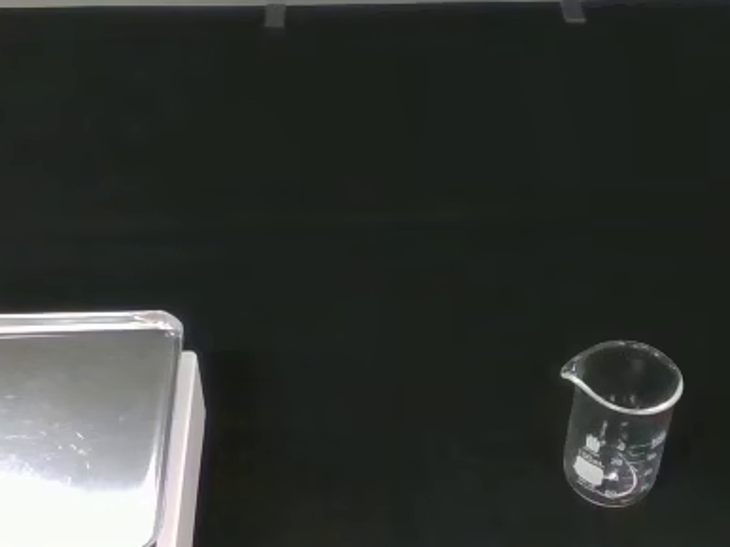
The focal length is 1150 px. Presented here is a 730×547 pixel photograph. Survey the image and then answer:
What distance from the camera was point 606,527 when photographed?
2.036ft

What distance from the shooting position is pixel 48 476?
1.786 feet

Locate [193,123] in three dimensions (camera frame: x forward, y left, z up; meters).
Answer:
(0.920, 0.137, 0.120)

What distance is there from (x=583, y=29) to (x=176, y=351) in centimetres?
58.1

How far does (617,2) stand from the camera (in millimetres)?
1077

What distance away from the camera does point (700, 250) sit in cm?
80.1

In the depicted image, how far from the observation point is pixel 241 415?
0.68 metres

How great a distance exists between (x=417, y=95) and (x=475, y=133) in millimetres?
72

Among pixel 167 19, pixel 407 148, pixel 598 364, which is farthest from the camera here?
pixel 167 19

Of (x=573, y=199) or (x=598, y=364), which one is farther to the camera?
(x=573, y=199)

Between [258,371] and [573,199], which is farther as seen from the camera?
[573,199]

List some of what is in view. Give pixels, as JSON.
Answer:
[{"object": "beaker", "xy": [619, 423]}]

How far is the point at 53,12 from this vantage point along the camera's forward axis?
106.1 centimetres

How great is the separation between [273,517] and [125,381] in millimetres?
111

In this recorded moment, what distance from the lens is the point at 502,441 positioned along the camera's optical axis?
666 millimetres

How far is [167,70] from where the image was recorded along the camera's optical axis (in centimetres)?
98.1

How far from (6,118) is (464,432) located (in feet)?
1.57

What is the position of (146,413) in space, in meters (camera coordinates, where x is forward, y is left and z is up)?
(0.575, 0.109, -0.070)
